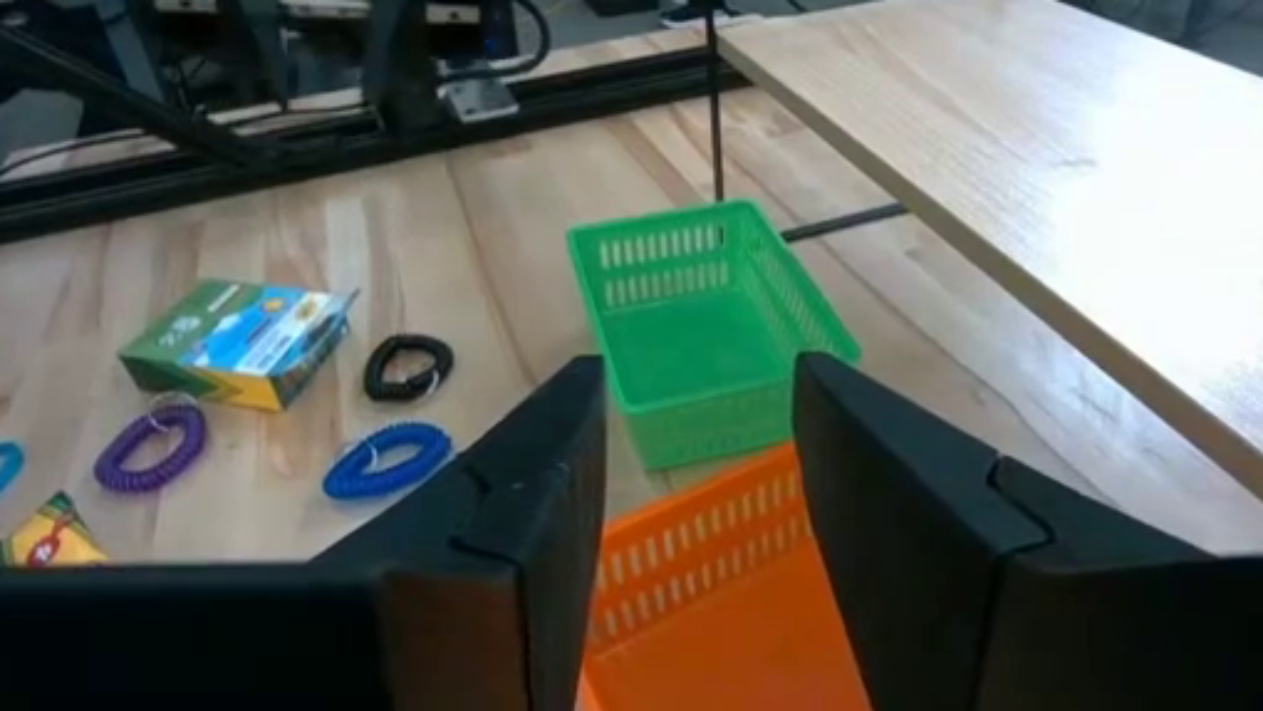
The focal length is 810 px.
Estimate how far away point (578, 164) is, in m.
0.65
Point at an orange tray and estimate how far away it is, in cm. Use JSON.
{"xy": [719, 637], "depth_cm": 30.8}
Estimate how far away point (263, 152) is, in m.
0.64
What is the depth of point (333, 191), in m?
0.64
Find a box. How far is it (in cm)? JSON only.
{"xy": [238, 343], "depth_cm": 44.0}
